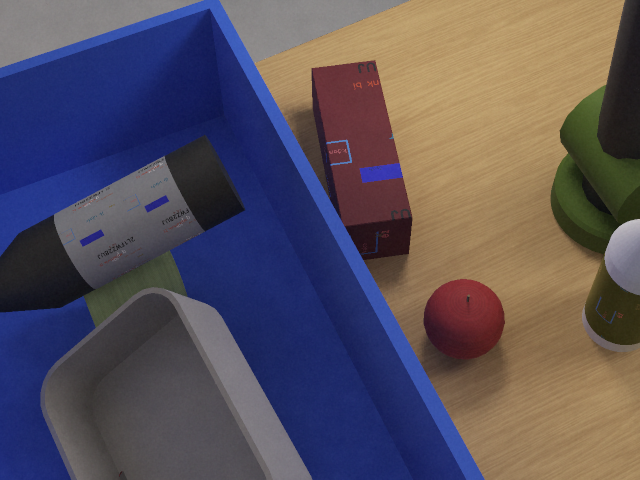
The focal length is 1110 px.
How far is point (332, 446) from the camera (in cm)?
102.4
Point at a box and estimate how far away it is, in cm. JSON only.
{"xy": [361, 158], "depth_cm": 111.7}
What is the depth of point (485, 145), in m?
1.21
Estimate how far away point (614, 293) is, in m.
1.00
